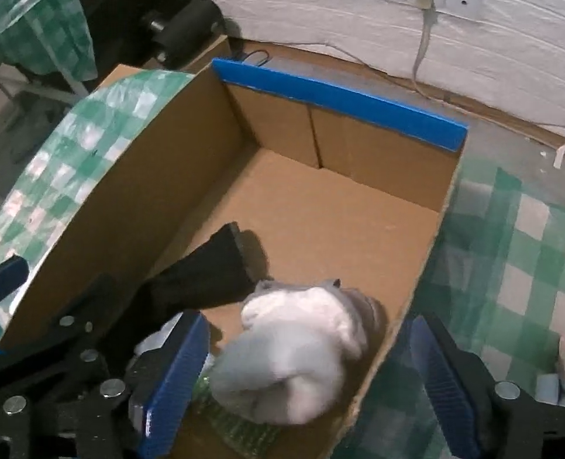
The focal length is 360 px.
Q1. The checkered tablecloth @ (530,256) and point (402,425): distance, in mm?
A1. 172 mm or so.

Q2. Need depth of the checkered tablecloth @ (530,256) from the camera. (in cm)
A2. I'd say 25.0 cm.

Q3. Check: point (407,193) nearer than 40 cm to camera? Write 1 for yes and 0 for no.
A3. 1

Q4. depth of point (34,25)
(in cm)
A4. Maybe 45.6 cm.

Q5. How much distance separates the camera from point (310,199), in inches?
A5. The camera is 13.1 in from point (310,199).

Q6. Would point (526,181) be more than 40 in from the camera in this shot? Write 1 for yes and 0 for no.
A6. 0

